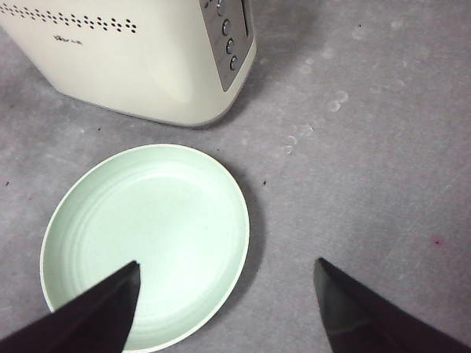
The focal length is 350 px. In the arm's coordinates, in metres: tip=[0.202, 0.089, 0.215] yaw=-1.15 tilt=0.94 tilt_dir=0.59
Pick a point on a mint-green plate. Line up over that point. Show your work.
Mint-green plate: at (160, 206)
Going straight down, the gripper lands at: (280, 347)
Error right in the image: about -0.110 m
Error up in the image: about 0.130 m
Image right, in the arm's axes = (cos(yaw), sin(yaw)) = (cos(-1.15), sin(-1.15)) = (0.408, -0.913)
Image up, in the arm's axes = (-sin(yaw), cos(yaw)) = (0.913, 0.408)
Move = error right * image right + error up * image up = -0.110 * (0.408, -0.913) + 0.130 * (0.913, 0.408) = (0.074, 0.153) m
Goal = tip + move = (0.202, 0.089) + (0.074, 0.153) = (0.276, 0.242) m
Length of the move = sqrt(0.074^2 + 0.153^2) = 0.170 m
Lined up to begin with (within 0.02 m)? 0.170 >= 0.02, so no
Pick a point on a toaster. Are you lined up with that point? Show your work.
Toaster: at (159, 60)
Going straight down, the gripper lands at: (280, 347)
Error right in the image: about -0.076 m
Error up in the image: about 0.210 m
Image right, in the arm's axes = (cos(yaw), sin(yaw)) = (cos(-1.15), sin(-1.15)) = (0.408, -0.913)
Image up, in the arm's axes = (-sin(yaw), cos(yaw)) = (0.913, 0.408)
Move = error right * image right + error up * image up = -0.076 * (0.408, -0.913) + 0.210 * (0.913, 0.408) = (0.161, 0.155) m
Goal = tip + move = (0.202, 0.089) + (0.161, 0.155) = (0.363, 0.244) m
Length of the move = sqrt(0.161^2 + 0.155^2) = 0.223 m
Lined up (within 0.02 m)? 0.223 >= 0.02, so no
